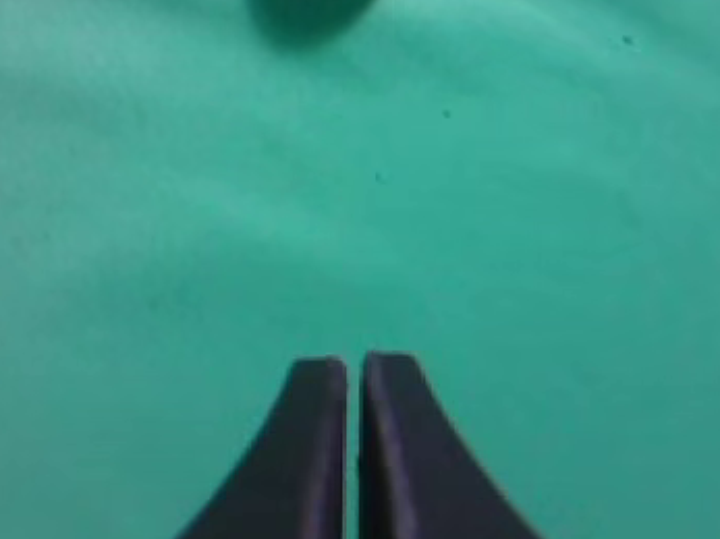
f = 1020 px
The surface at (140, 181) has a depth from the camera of 25.6 cm.
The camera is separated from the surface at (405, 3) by 26.5 cm.
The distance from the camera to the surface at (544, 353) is 26.2 cm.
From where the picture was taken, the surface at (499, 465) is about 26.0 cm away.
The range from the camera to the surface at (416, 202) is 26.2 cm.
